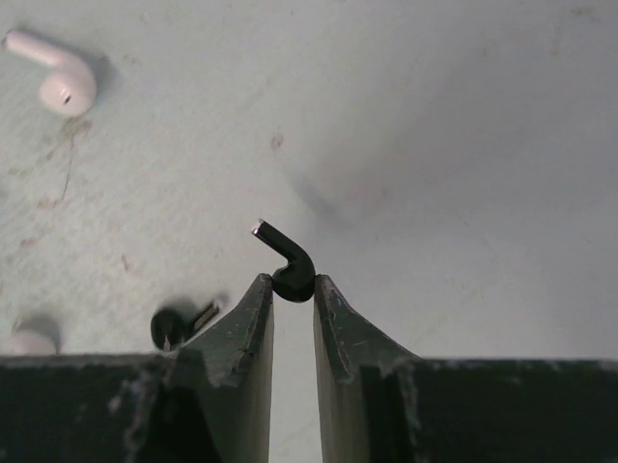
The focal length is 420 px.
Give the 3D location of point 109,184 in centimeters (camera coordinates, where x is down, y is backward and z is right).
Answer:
(-1.7, -15.2, -7.4)

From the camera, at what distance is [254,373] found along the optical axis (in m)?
0.082

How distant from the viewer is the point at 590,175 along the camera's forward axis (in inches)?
6.88

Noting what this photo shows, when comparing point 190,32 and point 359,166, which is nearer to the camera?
point 190,32

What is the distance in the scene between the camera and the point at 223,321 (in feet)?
0.322

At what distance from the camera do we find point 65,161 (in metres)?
0.147

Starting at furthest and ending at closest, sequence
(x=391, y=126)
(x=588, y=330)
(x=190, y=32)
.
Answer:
(x=588, y=330) → (x=391, y=126) → (x=190, y=32)

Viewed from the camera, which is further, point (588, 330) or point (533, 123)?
point (588, 330)

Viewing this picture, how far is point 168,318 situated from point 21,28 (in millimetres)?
114

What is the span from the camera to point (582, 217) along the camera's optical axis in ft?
0.596

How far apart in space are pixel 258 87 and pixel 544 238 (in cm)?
13.7

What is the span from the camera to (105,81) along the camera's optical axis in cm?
13.9

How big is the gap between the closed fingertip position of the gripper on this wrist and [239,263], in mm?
31

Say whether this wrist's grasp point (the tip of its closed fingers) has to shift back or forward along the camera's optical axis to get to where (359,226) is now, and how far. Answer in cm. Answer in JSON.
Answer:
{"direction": "forward", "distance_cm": 2.1}

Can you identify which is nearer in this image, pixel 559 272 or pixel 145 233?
pixel 145 233

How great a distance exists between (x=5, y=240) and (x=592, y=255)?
0.809 feet

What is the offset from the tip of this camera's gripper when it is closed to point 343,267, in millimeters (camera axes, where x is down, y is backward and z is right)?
(-3, -27, 20)

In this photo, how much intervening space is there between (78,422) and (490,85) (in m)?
0.166

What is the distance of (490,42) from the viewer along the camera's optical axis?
15.0cm

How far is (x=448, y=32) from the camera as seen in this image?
0.483ft

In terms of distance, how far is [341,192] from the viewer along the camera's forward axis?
164mm

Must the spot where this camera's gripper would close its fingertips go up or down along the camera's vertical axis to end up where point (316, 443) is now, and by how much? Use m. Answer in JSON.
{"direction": "down", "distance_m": 0.091}

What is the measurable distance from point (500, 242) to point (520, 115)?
5.3 centimetres

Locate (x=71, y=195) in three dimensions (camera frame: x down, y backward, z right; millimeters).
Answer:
(-14, -151, -89)

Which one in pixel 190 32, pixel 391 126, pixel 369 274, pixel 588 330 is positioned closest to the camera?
pixel 190 32

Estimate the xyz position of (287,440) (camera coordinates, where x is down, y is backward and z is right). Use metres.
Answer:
(0.106, -0.209, -0.011)

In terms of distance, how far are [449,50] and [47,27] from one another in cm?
13.6
